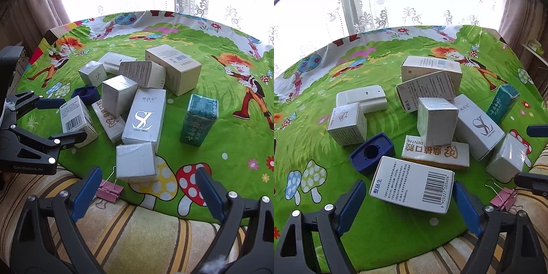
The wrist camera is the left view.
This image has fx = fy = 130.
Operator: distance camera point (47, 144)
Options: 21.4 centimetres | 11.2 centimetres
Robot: 11.2 centimetres
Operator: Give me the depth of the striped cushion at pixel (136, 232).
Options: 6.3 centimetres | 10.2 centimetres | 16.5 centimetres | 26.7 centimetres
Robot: 10.2 centimetres
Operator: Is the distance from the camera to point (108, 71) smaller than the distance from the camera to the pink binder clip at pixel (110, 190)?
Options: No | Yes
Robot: No
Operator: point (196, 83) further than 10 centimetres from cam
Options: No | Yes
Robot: Yes
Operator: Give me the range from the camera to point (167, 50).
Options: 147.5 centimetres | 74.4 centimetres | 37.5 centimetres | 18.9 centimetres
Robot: 18.9 centimetres
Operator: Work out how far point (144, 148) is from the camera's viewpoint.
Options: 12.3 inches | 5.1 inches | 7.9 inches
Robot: 5.1 inches
